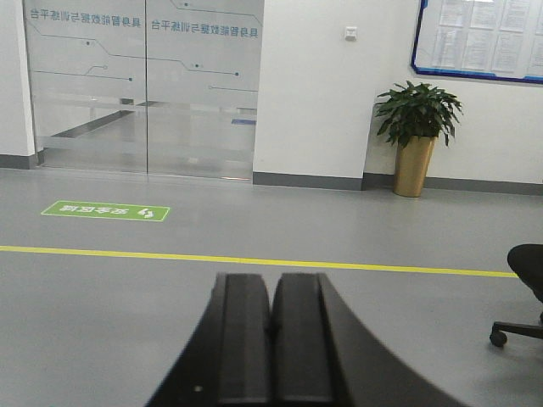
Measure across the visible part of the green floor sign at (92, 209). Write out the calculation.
Physical size: about 75.3 cm
Opposite edges: (49, 207), (166, 214)
Size in the image = sqrt((166 - 49)^2 + (214 - 207)^2) = 117 px
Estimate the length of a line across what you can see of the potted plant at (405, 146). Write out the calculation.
Physical size: about 91.5 cm
Opposite edges: (393, 186), (426, 84)
Size in the image = sqrt((426 - 393)^2 + (186 - 84)^2) = 107 px
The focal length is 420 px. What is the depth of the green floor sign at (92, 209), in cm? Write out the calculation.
Depth = focal length * physical size / size in the image = 420 * 75.3 / 117 = 270.3 cm
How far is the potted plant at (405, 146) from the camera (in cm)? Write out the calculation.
Depth = focal length * physical size / size in the image = 420 * 91.5 / 107 = 359.2 cm
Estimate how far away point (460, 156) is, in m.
3.89
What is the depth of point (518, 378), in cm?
152.3
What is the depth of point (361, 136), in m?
3.62
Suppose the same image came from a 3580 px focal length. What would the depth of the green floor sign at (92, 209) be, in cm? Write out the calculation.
Depth = focal length * physical size / size in the image = 3580 * 75.3 / 117 = 2304.1 cm
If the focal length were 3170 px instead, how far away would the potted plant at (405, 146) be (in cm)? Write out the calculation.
Depth = focal length * physical size / size in the image = 3170 * 91.5 / 107 = 2710.8 cm
